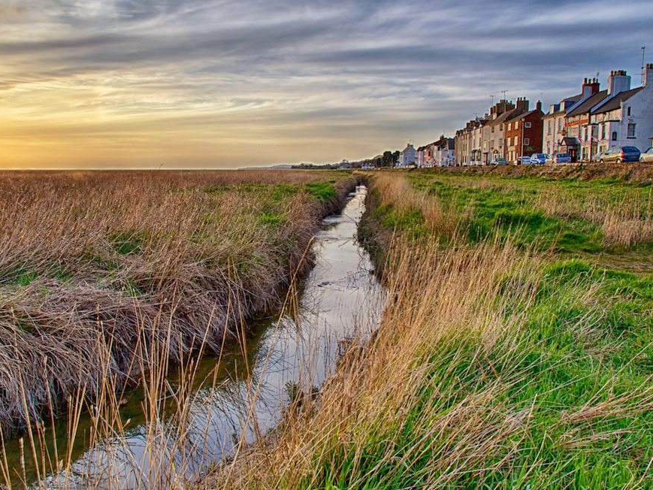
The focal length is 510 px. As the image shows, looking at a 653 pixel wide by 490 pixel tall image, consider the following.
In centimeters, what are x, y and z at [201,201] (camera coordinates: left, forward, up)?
(338, 1379, 117)

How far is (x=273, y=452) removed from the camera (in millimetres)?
3268

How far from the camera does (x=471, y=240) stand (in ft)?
36.0

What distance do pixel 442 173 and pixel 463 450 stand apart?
50.9 m

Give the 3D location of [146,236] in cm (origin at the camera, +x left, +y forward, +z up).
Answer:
(308, 867, 15)

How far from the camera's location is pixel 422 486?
8.92 feet

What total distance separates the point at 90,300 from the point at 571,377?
5071mm

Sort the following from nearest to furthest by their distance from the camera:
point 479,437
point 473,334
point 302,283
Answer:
point 479,437, point 473,334, point 302,283

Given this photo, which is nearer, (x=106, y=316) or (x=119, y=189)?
(x=106, y=316)

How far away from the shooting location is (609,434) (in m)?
3.11

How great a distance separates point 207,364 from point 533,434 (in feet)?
14.6

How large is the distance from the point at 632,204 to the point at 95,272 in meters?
12.8

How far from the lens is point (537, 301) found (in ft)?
20.8

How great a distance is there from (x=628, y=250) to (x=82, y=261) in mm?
9770

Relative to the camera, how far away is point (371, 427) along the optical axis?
3.08m

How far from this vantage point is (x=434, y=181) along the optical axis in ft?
97.7

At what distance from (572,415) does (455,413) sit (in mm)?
739

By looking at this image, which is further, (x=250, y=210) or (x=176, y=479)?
(x=250, y=210)

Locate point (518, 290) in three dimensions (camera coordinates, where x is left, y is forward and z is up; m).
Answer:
(-2.23, 6.06, -0.53)

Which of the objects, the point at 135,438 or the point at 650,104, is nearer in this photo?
the point at 135,438

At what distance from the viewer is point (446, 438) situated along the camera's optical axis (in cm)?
302

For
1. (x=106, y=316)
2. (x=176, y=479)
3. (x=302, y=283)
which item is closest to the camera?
(x=176, y=479)

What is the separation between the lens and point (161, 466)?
266 cm
